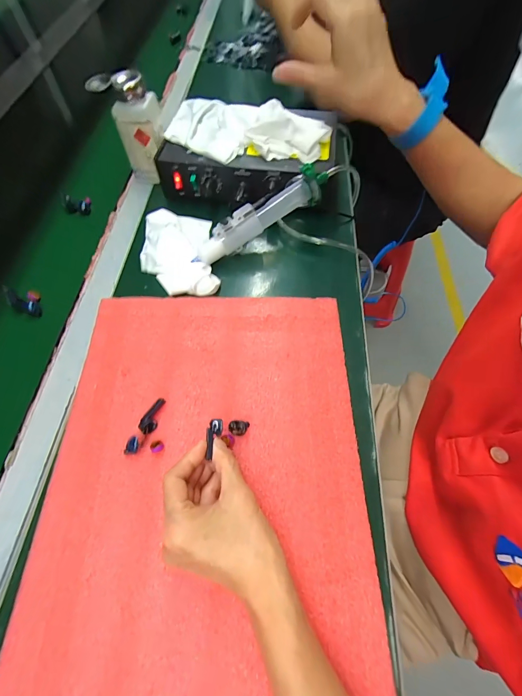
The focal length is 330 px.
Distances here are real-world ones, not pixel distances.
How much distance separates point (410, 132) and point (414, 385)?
0.28 metres

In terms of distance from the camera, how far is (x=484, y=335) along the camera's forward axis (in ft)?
0.90

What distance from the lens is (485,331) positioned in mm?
275

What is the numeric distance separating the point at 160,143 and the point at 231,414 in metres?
0.39

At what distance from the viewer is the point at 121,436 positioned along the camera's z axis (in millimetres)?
302

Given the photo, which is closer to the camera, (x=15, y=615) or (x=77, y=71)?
(x=15, y=615)

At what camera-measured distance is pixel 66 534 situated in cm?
26.6

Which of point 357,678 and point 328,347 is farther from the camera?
point 328,347

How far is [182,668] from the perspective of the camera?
0.740 feet

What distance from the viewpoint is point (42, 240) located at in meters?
1.39

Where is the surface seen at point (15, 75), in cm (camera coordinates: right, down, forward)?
(-81.5, -90.6, 110.1)

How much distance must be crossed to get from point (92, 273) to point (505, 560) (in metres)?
0.48

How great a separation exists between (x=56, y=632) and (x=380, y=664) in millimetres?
225

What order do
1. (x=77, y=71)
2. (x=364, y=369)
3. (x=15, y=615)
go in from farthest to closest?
(x=77, y=71) > (x=364, y=369) > (x=15, y=615)

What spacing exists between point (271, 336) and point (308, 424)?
100 millimetres

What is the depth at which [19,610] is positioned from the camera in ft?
0.79

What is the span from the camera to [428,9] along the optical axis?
0.54 meters

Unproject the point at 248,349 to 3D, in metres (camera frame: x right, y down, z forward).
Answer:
(-0.013, 0.002, 0.346)

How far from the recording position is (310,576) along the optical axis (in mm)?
251

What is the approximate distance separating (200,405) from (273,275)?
0.615 feet

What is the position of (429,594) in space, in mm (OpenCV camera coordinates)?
(163, 239, 322)

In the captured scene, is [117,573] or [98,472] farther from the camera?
[98,472]

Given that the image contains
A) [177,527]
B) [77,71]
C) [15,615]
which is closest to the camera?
[177,527]
